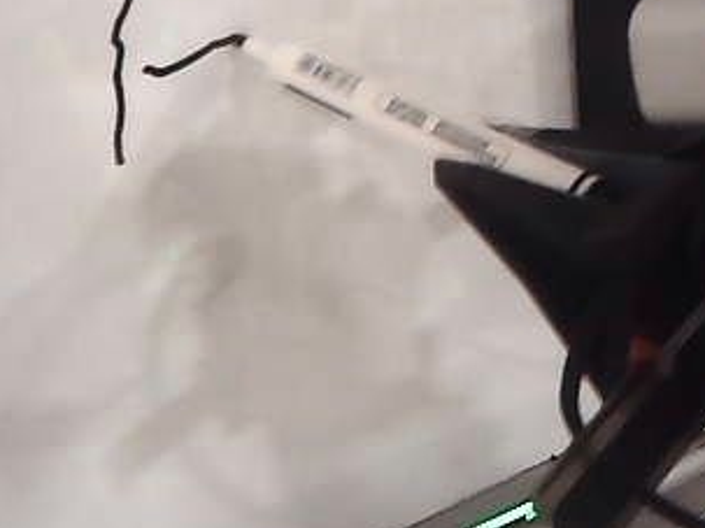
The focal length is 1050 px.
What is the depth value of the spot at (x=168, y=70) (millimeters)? around 331 mm
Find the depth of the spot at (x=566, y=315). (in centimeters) around 27.7 cm
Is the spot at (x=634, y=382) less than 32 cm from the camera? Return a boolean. true
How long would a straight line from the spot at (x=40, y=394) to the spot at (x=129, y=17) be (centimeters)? around 13.2 cm
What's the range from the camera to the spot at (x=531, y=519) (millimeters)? around 574 mm
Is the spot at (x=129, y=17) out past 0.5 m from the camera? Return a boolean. false
